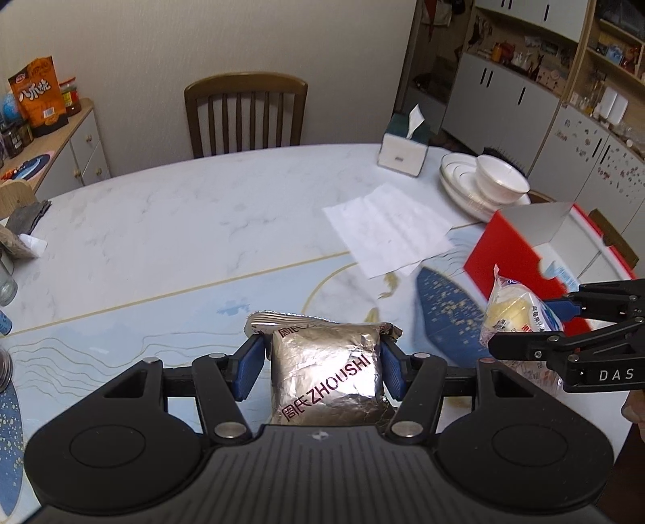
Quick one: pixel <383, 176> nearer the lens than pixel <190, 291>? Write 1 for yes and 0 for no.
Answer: 0
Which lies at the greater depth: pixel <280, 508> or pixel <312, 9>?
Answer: pixel <312, 9>
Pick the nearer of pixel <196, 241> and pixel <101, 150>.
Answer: pixel <196, 241>
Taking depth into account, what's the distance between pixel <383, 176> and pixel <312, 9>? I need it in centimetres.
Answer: 85.0 cm
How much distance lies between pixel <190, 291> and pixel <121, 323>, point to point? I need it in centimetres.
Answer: 9.5 cm
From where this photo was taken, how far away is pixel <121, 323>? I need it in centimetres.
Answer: 28.9 cm
